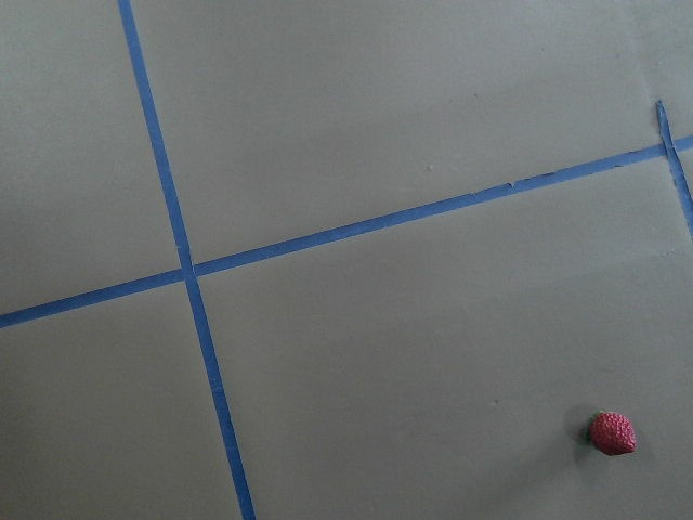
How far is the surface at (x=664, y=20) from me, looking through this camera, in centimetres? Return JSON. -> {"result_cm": 41.5}
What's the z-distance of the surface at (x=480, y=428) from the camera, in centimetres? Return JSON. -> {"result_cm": 39.0}
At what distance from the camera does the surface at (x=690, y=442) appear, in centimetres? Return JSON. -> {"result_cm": 39.0}
